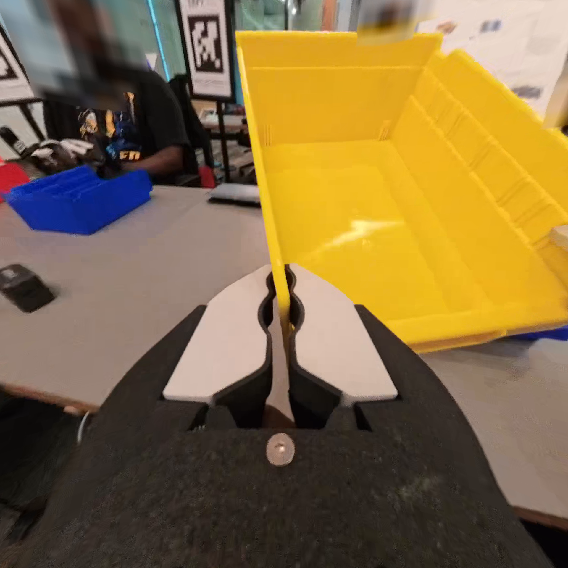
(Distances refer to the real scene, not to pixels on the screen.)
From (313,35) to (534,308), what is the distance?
0.296 metres

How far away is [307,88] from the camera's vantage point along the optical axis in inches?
10.29

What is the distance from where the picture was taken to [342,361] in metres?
0.072

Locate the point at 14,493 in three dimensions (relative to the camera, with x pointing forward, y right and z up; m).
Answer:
(0.735, -0.830, -0.646)

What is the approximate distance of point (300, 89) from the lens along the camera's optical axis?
0.261 meters

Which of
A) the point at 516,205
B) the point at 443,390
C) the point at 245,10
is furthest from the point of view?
the point at 245,10

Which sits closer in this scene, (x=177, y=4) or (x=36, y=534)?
(x=36, y=534)

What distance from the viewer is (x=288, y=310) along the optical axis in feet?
0.369

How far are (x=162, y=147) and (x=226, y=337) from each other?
1.261 metres

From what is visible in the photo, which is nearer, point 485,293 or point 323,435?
point 323,435

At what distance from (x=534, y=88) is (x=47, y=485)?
163.4 centimetres

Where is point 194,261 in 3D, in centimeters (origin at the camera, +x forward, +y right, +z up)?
(49.1, -18.4, 4.7)

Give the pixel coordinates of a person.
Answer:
(138, 123)

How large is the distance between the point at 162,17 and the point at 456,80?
7023 millimetres

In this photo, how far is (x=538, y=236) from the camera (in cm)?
17.8

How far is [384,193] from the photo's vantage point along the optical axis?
0.282 m

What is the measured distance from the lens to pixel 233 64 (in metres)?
0.867

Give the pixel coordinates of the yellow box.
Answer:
[384,215]

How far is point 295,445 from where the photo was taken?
0.164 feet
